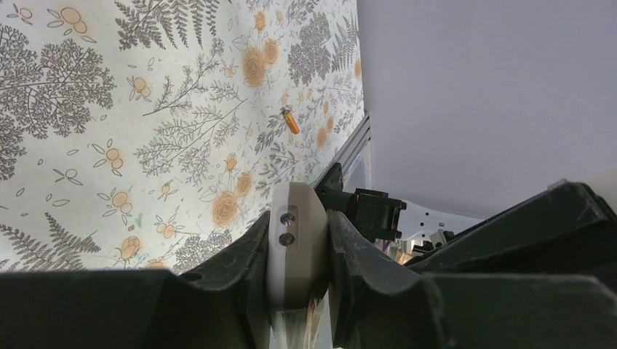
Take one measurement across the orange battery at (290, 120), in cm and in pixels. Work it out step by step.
True span ≈ 3.9 cm
Opposite edges: (285, 110), (297, 133)
Span in the image = √((297 − 285)² + (133 − 110)²) = 26 px
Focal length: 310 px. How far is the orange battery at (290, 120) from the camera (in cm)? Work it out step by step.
Depth = focal length × true span ÷ span in the image = 310 × 3.9 ÷ 26 = 46.5 cm
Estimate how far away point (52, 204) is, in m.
0.209
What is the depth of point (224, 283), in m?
0.065
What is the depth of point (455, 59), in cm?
63.3
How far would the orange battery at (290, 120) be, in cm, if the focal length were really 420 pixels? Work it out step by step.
Depth = focal length × true span ÷ span in the image = 420 × 3.9 ÷ 26 = 63.0 cm
